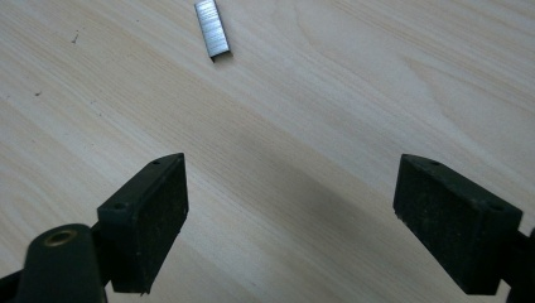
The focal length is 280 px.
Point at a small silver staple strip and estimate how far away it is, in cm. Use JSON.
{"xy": [217, 47], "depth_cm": 15.4}
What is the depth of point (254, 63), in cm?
15.8
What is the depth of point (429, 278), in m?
0.132
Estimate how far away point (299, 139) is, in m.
0.149
